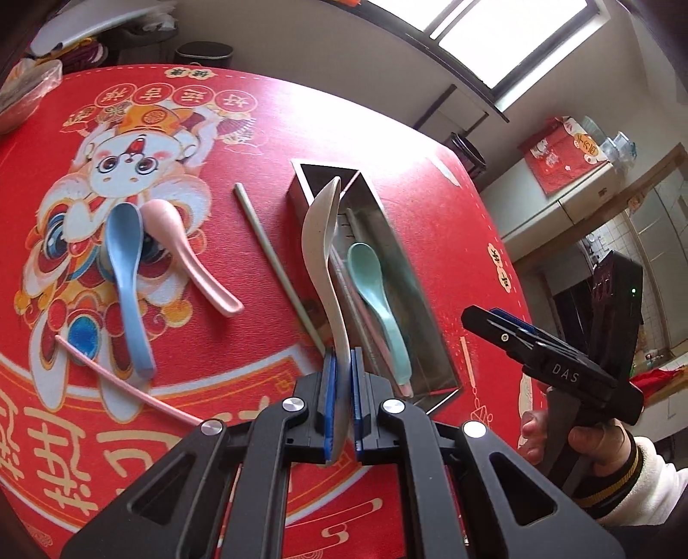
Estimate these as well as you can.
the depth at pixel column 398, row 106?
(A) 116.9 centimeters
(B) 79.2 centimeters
(A)
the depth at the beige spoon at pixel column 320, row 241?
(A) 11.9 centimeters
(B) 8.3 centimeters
(A)
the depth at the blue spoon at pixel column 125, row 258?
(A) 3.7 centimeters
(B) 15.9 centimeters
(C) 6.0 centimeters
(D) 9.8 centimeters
(B)
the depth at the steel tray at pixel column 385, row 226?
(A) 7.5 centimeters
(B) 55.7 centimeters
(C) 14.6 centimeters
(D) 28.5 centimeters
(D)
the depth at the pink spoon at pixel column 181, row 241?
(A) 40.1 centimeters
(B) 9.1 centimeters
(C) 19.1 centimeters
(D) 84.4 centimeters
(C)
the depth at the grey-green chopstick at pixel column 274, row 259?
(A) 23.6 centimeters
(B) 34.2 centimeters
(A)
